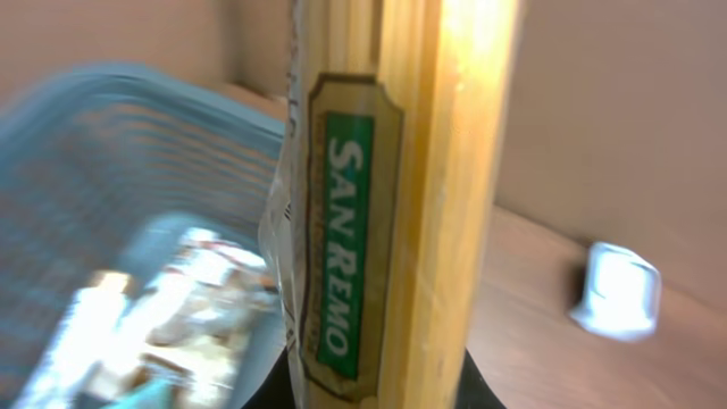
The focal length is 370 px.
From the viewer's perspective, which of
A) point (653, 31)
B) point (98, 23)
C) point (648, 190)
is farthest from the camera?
point (648, 190)

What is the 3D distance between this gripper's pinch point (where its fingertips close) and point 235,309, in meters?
0.448

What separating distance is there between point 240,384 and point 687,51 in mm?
656

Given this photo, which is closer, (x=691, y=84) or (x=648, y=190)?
(x=691, y=84)

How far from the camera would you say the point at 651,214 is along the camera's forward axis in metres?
0.600

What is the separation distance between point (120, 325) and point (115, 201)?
158mm

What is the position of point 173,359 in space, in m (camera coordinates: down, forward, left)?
(0.191, 0.454, 0.238)

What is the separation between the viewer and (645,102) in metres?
0.471

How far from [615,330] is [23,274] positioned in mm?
802

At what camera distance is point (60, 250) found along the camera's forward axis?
40.4 centimetres

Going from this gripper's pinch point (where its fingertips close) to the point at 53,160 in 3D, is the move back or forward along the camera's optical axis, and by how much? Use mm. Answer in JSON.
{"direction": "forward", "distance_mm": 260}

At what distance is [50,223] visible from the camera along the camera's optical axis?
379 millimetres

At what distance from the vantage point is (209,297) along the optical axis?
0.497 m

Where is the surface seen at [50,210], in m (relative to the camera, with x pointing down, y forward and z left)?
(0.005, 0.373, 0.321)

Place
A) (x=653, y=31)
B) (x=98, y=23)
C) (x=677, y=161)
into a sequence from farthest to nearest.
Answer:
(x=677, y=161)
(x=98, y=23)
(x=653, y=31)

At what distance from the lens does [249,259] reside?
1.759ft

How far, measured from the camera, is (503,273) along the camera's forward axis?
2.139 ft

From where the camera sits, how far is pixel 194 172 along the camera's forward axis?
462mm

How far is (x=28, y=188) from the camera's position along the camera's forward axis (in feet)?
1.119

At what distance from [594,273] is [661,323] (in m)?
0.196

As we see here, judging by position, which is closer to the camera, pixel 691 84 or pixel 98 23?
pixel 691 84

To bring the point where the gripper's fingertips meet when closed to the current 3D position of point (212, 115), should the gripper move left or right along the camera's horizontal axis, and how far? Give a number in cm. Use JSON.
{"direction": "left", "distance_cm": 15.3}

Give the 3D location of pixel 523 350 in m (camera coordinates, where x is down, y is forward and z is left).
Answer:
(0.233, 0.590, -0.254)

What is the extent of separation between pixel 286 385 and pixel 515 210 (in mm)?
733

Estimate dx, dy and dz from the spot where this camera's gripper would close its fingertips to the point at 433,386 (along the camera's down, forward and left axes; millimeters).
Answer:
(-7, -41, -11)

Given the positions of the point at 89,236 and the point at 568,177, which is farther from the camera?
the point at 568,177

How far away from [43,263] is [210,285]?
18.2 centimetres
